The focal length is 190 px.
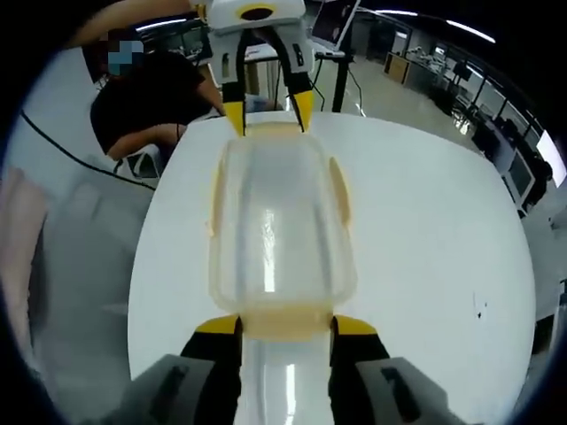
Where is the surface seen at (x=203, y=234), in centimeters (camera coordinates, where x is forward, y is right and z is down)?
(24.0, -11.2, 0.9)

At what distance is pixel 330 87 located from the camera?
193.6 centimetres

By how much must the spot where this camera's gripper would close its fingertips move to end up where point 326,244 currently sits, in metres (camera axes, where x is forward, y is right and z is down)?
(0.051, 0.030, -0.039)

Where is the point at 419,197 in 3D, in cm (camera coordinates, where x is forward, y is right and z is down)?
(27.0, 24.4, -5.6)

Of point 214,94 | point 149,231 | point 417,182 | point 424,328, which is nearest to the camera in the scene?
point 424,328

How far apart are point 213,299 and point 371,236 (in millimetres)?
219

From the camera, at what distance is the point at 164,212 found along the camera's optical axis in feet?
0.85

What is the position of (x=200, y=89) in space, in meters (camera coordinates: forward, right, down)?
(0.589, -0.365, -0.603)

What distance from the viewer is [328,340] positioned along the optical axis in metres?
0.18

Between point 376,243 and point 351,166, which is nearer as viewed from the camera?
point 376,243

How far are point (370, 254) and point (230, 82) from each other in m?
0.26

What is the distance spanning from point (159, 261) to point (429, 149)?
0.62m

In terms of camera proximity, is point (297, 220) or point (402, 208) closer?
point (297, 220)

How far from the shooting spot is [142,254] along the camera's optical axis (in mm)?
225

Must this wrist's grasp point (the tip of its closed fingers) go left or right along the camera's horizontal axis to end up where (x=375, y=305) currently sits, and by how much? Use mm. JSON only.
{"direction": "right", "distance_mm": 99}

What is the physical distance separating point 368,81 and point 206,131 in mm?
3645

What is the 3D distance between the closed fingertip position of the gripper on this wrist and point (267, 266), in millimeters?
54

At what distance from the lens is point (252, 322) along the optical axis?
11.1 cm

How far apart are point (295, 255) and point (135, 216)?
285 mm

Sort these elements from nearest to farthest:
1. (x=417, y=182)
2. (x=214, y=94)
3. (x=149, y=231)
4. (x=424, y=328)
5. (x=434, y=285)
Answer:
(x=424, y=328)
(x=434, y=285)
(x=149, y=231)
(x=417, y=182)
(x=214, y=94)

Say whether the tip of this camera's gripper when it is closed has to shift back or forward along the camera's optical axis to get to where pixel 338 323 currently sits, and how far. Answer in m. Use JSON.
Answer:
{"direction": "back", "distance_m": 0.031}

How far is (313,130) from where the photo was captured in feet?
1.13

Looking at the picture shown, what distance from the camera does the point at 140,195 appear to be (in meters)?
0.26

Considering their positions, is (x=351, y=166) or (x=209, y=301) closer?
(x=209, y=301)

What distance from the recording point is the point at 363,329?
0.09m

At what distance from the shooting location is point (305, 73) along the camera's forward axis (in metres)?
0.14

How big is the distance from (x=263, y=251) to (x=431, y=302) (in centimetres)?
24.5
